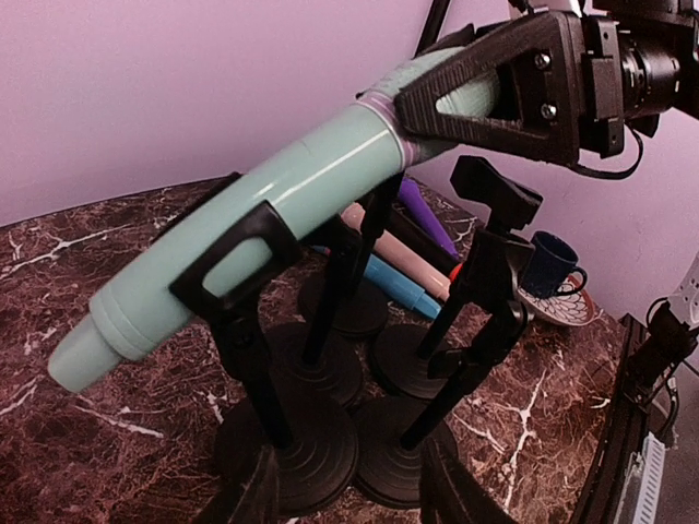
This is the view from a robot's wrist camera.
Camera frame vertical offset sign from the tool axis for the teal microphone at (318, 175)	up
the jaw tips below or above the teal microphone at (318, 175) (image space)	below
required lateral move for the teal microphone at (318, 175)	left
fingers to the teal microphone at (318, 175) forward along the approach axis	2.7 inches
